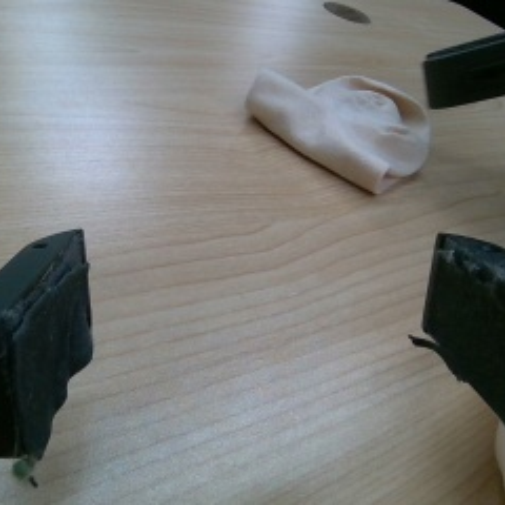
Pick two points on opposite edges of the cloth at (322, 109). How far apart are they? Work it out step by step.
Physical size ≈ 9.9 cm
Endpoints: (256, 76), (424, 160)
Size in the image = √((424 − 256)² + (160 − 76)²) = 188 px
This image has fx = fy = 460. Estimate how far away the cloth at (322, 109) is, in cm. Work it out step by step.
Depth = focal length × physical size / size in the image = 460 × 9.9 / 188 = 24.2 cm
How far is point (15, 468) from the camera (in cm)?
10.5
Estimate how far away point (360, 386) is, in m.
0.144
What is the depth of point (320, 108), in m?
0.230
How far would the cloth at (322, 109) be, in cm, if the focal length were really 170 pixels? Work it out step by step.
Depth = focal length × physical size / size in the image = 170 × 9.9 / 188 = 9.0 cm
